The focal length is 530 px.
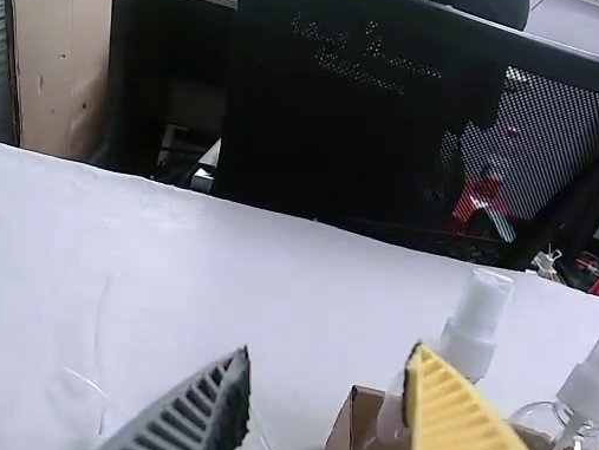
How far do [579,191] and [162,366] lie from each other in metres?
0.626

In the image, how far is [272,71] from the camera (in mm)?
710

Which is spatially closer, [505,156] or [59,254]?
[59,254]

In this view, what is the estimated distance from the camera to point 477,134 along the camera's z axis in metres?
0.732

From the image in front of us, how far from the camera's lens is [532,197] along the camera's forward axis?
2.559 feet

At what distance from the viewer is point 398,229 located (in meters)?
0.835

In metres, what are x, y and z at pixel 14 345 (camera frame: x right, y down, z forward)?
(-0.204, 0.086, 0.378)

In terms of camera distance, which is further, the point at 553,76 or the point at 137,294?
the point at 553,76

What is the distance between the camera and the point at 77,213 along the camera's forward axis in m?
0.533

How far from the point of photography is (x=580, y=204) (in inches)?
29.82

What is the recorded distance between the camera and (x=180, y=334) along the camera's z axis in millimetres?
425

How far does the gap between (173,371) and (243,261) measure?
161 mm

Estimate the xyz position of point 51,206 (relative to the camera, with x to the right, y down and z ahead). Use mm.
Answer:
(-248, -19, 533)

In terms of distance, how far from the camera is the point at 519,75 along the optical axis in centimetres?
67.5

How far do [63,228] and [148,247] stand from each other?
82mm

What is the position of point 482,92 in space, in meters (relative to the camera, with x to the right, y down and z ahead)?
(0.232, -0.167, 0.689)

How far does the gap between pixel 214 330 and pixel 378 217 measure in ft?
1.460

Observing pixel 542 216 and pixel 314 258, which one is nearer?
pixel 314 258

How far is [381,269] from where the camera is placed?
57.5 centimetres

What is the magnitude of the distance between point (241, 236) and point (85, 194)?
6.73 inches

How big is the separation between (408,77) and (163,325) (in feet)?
1.472
